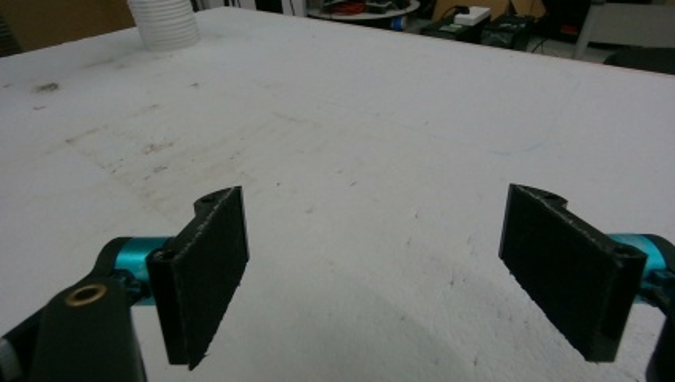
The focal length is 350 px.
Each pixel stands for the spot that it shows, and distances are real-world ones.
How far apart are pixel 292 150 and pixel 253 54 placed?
222mm

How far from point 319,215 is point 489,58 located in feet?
0.909

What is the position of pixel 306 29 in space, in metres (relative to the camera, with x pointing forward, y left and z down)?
(0.476, 0.042, -0.222)

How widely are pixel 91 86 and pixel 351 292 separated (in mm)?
360

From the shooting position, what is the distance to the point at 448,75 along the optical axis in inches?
12.68

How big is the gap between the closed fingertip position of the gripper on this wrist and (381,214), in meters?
0.071

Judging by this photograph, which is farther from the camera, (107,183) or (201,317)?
(107,183)

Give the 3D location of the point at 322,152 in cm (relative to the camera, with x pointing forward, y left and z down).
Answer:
(23.0, 1.0, -2.6)

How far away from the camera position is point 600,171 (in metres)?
0.200

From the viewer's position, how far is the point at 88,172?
226 millimetres

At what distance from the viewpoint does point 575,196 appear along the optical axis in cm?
18.4

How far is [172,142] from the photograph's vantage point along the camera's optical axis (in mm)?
251

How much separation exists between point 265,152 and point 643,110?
276mm

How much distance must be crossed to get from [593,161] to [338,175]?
154mm

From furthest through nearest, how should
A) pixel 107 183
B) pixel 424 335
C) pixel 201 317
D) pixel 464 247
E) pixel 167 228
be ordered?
pixel 107 183, pixel 167 228, pixel 464 247, pixel 424 335, pixel 201 317

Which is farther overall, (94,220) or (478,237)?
(94,220)

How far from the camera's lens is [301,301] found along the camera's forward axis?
0.143 meters

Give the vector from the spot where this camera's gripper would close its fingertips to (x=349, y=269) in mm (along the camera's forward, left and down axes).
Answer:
(42, 3, 29)

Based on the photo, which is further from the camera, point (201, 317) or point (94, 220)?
point (94, 220)

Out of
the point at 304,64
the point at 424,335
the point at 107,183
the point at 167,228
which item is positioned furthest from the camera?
the point at 304,64

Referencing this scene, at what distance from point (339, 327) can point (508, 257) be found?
2.66 inches

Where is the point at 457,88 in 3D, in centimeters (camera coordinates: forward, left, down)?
(29.8, -10.4, -8.8)

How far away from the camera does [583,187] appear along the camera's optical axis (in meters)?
0.189

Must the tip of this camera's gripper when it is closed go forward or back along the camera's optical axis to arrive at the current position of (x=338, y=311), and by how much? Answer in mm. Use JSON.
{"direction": "forward", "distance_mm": 27}

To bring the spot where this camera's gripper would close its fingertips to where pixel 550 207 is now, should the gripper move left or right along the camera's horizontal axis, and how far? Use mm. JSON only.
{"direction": "right", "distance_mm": 42}

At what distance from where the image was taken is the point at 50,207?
0.200 m

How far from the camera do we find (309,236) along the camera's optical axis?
0.564ft
